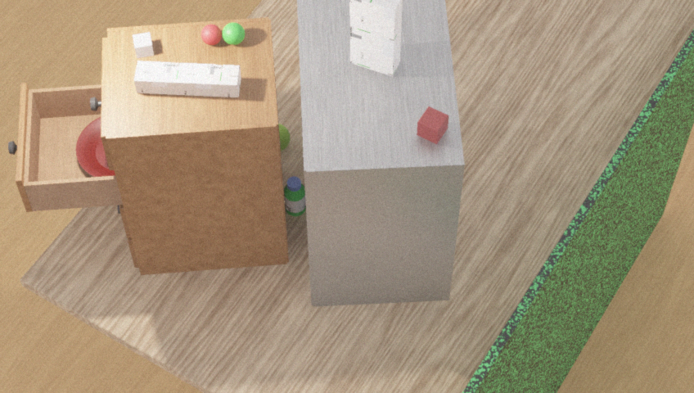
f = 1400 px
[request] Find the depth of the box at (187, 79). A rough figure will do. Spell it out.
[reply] two hundred sixty centimetres
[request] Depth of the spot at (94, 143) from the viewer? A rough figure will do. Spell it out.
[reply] two hundred eighty-six centimetres
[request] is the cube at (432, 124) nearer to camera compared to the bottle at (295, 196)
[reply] yes
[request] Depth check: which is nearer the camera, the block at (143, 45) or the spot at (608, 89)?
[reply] the block at (143, 45)
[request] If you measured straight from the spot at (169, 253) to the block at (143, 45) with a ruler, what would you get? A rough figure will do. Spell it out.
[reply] forty-nine centimetres
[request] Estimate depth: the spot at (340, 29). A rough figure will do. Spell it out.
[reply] two hundred seventy-one centimetres
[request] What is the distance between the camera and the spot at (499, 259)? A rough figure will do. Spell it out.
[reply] three hundred one centimetres
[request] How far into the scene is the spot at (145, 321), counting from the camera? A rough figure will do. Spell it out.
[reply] two hundred ninety-three centimetres
